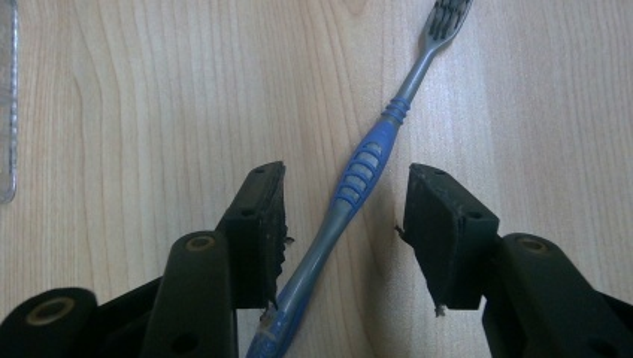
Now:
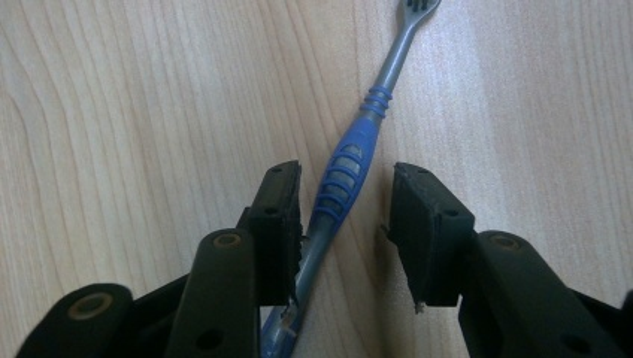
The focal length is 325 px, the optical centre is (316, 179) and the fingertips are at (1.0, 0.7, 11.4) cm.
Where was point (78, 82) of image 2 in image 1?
[136, 69]
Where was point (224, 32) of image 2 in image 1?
[271, 40]
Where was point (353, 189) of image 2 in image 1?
[371, 181]
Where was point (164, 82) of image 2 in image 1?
[213, 77]
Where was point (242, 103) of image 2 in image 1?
[279, 102]
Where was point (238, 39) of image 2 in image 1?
[281, 48]
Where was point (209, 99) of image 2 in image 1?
[250, 95]
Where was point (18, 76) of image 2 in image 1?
[83, 59]
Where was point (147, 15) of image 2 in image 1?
[205, 19]
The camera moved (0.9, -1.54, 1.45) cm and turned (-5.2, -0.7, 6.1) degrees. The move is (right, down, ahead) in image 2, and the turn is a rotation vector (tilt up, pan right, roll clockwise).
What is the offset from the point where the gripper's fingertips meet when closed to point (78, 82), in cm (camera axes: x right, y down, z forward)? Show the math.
Same point in image 1: (136, 69)
Lens distortion: small
Corrected for the turn = (136, 69) rotated by (5.2, 0.7, -6.1) degrees = (123, 56)
Disparity in x = 123 - 78 = 45 px
Pixels from centre = 123 - 316 = -193 px
Depth = (focal length * move right - pixels from centre * move ahead) / disparity = (325 * 0.9 - (-193) * 1.45) / 45 = (292.5 - (-279.85)) / 45 = 572.35 / 45 = 12.7 cm
Right of the camera = (x - centre x) * depth / focal length = (78 - 316) * 12.7 / 325 = -9.3 cm
Down from the camera = (y - centre y) * depth / focal length = (82 - 179) * 12.7 / 325 = -3.8 cm
From the fingertips = (right, down, depth) - fingertips = (-9.3, -3.8, 12.7) - (1.0, 0.7, 11.4) = (-10.3, -4.5, 1.3) cm
Would the fingertips close on that exact spot? no
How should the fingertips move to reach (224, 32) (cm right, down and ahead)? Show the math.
Same point in image 1: (271, 40)
Lens distortion: small
Corrected for the turn = (271, 40) rotated by (5.2, 0.7, -6.1) degrees = (256, 10)
Disparity in x = 256 - 224 = 32 px
Pixels from centre = 256 - 316 = -60 px
Depth = (focal length * move right - pixels from centre * move ahead) / disparity = (325 * 0.9 - (-60) * 1.45) / 32 = (292.5 - (-87)) / 32 = 379.5 / 32 = 11.9 cm
Right of the camera = (x - centre x) * depth / focal length = (224 - 316) * 11.9 / 325 = -3.4 cm
Down from the camera = (y - centre y) * depth / focal length = (32 - 179) * 11.9 / 325 = -5.4 cm
From the fingertips = (right, down, depth) - fingertips = (-3.4, -5.4, 11.9) - (1.0, 0.7, 11.4) = (-4.4, -6.1, 0.5) cm
Would the fingertips close on that exact spot? no
